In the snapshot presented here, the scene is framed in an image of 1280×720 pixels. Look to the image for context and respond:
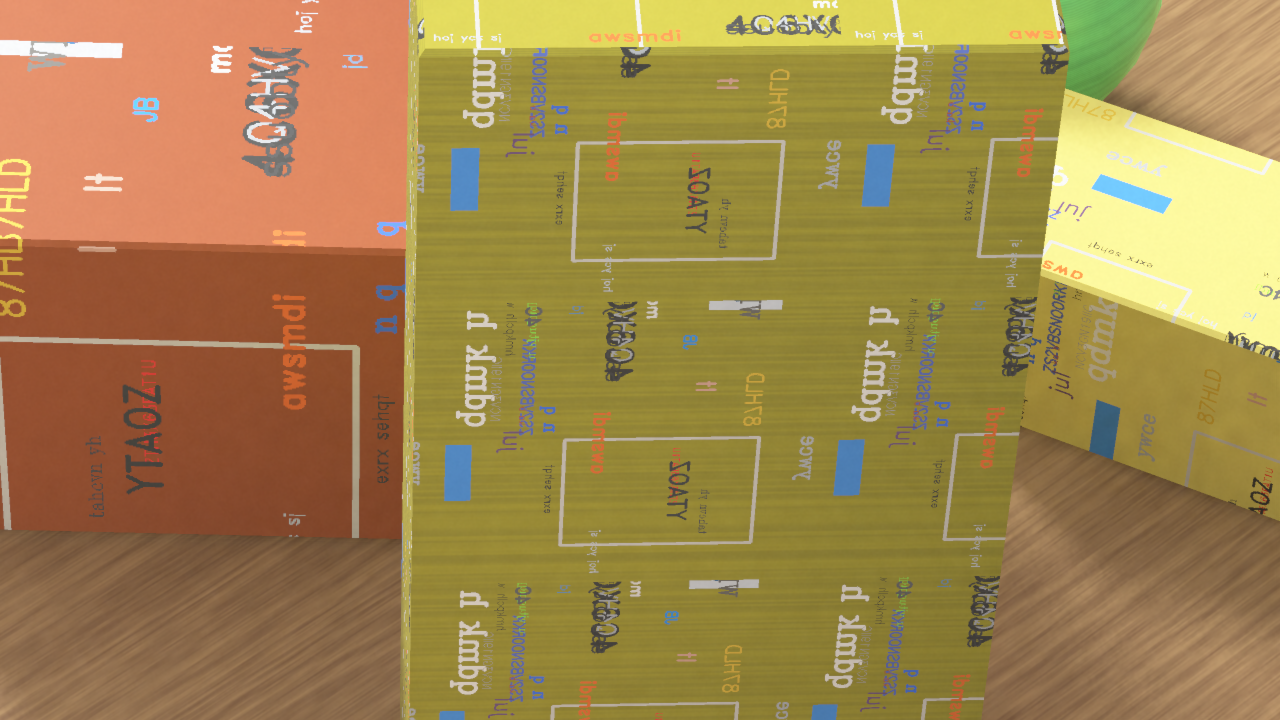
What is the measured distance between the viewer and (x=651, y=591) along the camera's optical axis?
28.07 inches

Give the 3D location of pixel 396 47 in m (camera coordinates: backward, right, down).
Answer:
(-0.799, -0.039, -0.050)

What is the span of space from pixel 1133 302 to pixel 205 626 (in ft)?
0.517

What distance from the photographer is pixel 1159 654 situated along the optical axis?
2.617 ft

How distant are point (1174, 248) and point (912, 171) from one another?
0.532 feet

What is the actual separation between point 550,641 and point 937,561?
0.187 feet

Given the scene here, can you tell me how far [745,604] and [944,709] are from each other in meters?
0.038

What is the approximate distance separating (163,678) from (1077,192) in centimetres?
17.0

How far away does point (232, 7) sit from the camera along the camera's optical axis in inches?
31.67

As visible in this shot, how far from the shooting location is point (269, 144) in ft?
2.562

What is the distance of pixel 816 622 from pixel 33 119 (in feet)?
0.510

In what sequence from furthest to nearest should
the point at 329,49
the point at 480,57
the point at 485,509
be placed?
the point at 329,49
the point at 485,509
the point at 480,57

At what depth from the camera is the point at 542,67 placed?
644mm

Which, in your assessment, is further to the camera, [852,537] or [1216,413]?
[1216,413]

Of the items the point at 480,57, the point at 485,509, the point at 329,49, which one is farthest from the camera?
the point at 329,49

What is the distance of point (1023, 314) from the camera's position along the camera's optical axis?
680 mm

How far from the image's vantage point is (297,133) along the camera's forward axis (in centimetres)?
78.3

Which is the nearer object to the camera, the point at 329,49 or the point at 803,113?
the point at 803,113

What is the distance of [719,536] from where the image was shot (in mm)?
706

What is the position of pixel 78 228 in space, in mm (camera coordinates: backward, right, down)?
(-765, -86, -20)

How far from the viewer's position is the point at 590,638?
2.359ft

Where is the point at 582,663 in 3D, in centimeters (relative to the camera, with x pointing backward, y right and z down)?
(-72.3, -0.8, 4.4)

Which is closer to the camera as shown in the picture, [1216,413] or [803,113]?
[803,113]
